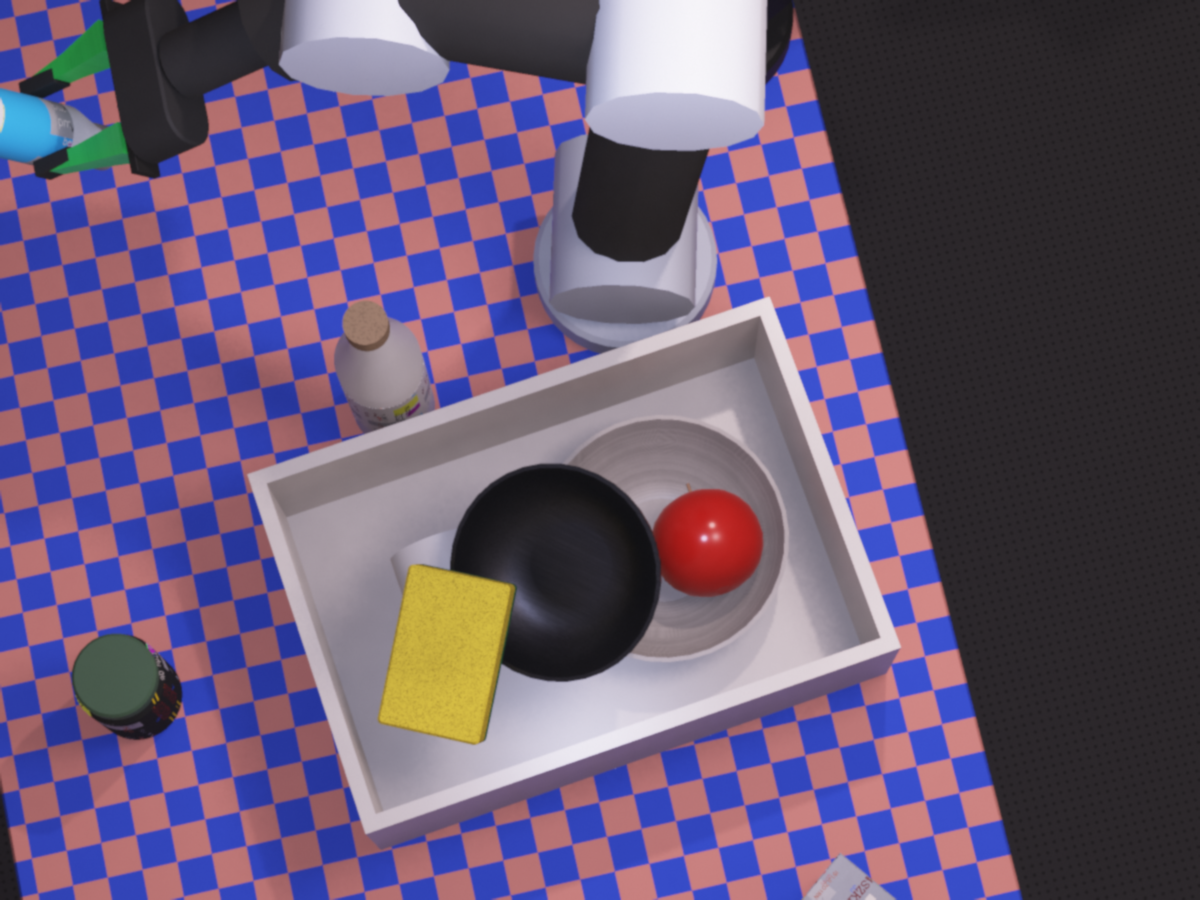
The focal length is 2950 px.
Report the depth value at the sponge at (447, 654). Use m. Round it. Tell me briefly. Answer: It's 2.0 m away.
Where along the depth axis is the surface at (542, 456), counting from the camera? Use m. Round it. Tell me briefly. Answer: The camera is 2.1 m from the surface at (542, 456).
In this image, which is closer: the surface at (0, 377) or the surface at (482, 12)? Tell me briefly. Answer: The surface at (482, 12), I think.
distance from camera to the bottle at (40, 127)? Use m. Round it. Tell me briefly. Answer: Its depth is about 1.9 m.
